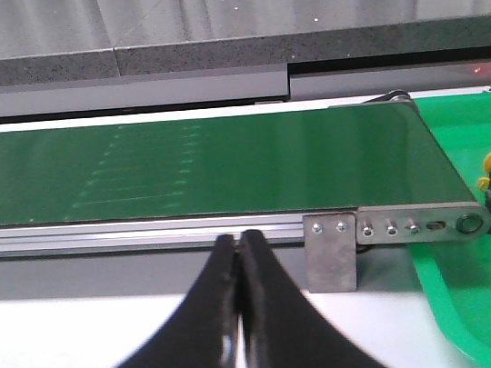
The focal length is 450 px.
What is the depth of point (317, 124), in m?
0.394
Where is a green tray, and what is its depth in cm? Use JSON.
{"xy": [465, 300], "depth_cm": 29.9}
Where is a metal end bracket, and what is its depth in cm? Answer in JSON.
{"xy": [331, 250], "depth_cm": 30.3}
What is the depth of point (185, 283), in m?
0.346
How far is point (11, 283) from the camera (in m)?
0.366
